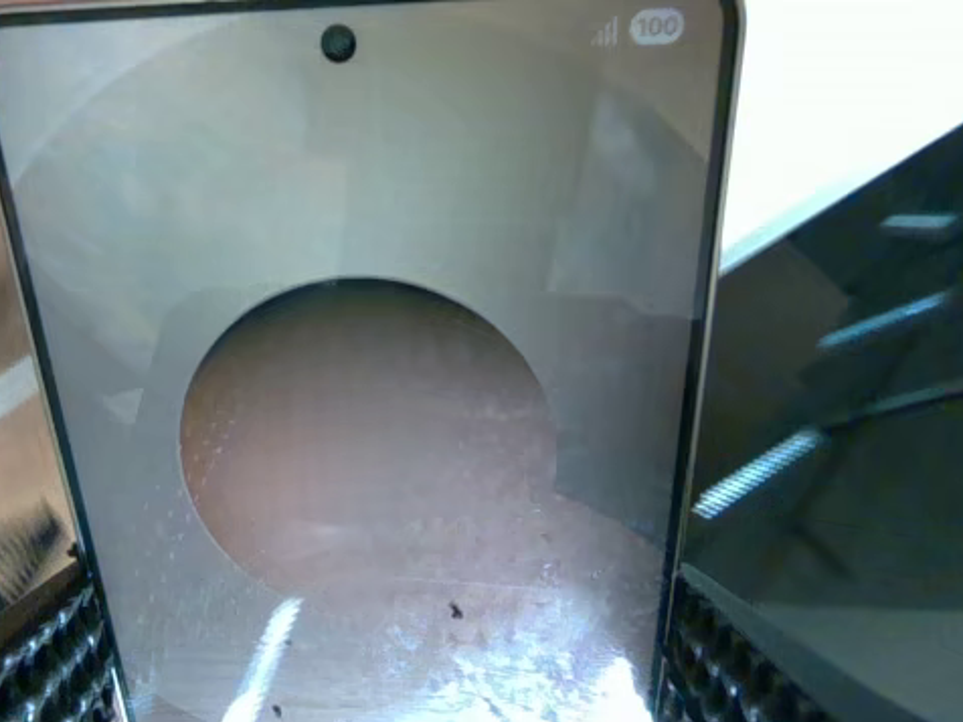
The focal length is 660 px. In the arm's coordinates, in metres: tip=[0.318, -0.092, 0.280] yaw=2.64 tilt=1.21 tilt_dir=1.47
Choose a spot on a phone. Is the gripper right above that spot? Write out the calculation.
Phone: pixel (361, 203)
Going straight down, the gripper lands at: (392, 597)
Gap right in the picture ≈ 0.033 m (measured parallel to the ground, though from here the point appears left of the landing spot)
Gap up in the picture ≈ 0.027 m
Picture right, in the arm's axes = (cos(yaw), sin(yaw)) = (cos(2.64), sin(2.64)) = (-0.877, 0.481)
Picture up, in the arm's axes = (-sin(yaw), cos(yaw)) = (-0.481, -0.877)
Move = gap right × picture right + gap up × picture up = 0.033 × (-0.877, 0.481) + 0.027 × (-0.481, -0.877) = (-0.042, -0.008) m
Target = tip + move = (0.318, -0.092) + (-0.042, -0.008) = (0.276, -0.100) m
Length of the move = √((-0.042)² + (-0.008)²) = 0.043 m
Lined up (within 0.02 m)? 0.043 ≥ 0.02, so no
